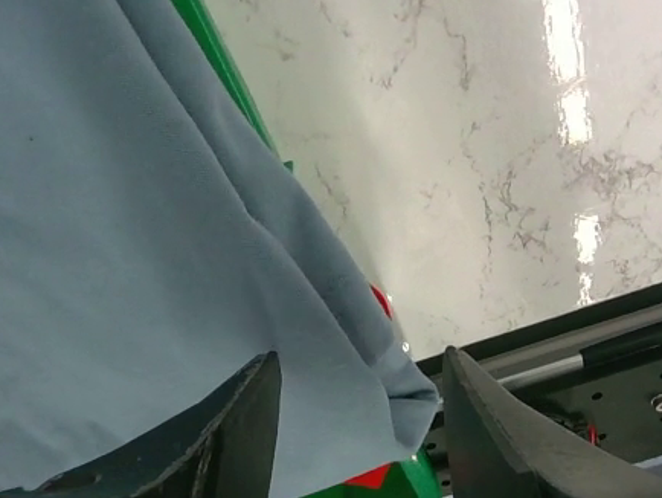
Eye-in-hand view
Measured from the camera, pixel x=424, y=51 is 23.0 centimetres away.
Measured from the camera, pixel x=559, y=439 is 8.7 centimetres away.
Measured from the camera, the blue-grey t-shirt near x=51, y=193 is 15.7 centimetres away.
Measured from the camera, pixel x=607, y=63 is 23.6 centimetres away.
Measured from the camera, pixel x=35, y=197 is 15.9 centimetres away.
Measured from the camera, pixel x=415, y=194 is 26.4 centimetres away.
